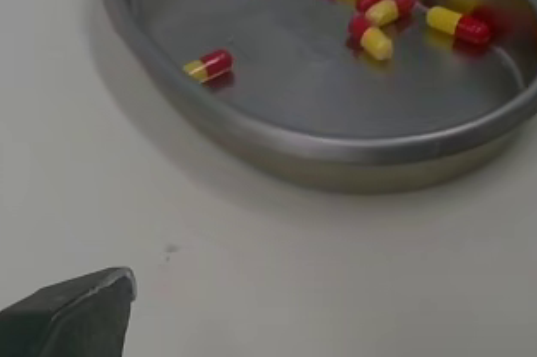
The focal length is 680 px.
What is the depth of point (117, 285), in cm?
9.6
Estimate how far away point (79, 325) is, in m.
0.080
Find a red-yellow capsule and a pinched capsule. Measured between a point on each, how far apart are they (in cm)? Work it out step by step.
Red-yellow capsule: pixel (374, 43), depth: about 21.2 cm
Pinched capsule: pixel (467, 28), depth: about 21.5 cm
Offset in the image plane: about 3.0 cm
Depth offset = 21.5 - 21.2 = 0.3 cm
Total distance = sqrt(offset in the image plane^2 + depth offset^2) = sqrt(3.0^2 + 0.3^2) = 3.0 cm
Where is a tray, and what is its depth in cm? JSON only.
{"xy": [326, 117], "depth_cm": 19.8}
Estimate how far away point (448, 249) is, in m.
0.165
